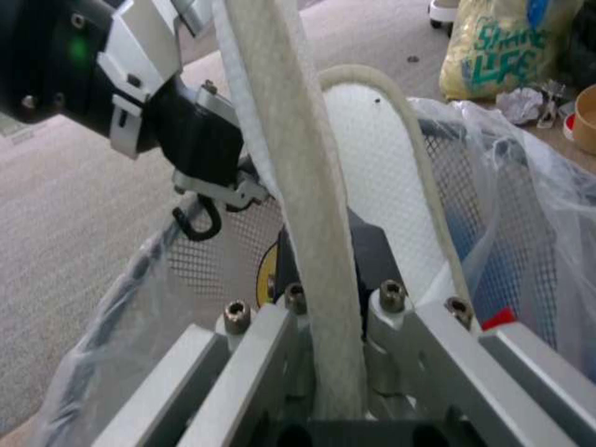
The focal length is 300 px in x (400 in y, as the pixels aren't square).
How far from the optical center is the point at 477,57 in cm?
87.7

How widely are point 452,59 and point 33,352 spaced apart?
1.332m

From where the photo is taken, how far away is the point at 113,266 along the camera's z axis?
92.2cm

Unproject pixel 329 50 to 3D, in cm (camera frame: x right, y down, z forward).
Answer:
(17.2, -73.4, 170.4)

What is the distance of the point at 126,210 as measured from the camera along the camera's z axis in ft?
3.723

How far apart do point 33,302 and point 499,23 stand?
1.468 m

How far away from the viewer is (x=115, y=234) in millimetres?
1044

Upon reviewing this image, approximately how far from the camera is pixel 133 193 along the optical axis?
120.6 centimetres

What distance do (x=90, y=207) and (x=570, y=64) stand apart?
5.321 ft

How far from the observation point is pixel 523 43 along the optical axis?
0.813 m

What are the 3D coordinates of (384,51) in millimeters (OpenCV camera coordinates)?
(421, -641, 1491)

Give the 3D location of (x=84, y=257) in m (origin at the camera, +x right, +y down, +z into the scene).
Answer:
(-0.714, 0.085, 0.994)

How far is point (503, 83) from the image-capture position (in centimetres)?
86.6

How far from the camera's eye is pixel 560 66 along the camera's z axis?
0.808m

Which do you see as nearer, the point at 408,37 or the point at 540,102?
the point at 540,102

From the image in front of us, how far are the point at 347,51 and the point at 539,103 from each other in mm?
1022

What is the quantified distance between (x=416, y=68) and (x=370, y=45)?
432mm

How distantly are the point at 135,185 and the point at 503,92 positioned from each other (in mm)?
1336

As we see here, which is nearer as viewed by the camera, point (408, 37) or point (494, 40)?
point (494, 40)

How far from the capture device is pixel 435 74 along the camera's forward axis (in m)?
1.159
